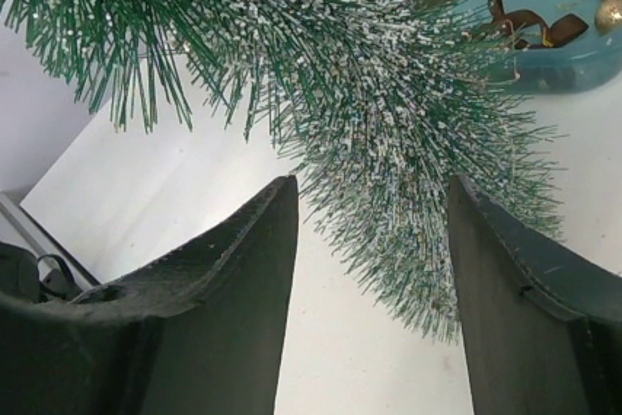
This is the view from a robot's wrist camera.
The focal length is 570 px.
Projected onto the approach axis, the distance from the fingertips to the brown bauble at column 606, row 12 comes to 31.7 cm.
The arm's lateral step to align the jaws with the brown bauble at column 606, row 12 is 20.8 cm to the right.
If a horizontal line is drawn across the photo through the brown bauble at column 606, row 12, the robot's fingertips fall below it.
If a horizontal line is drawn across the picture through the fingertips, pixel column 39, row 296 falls below it.
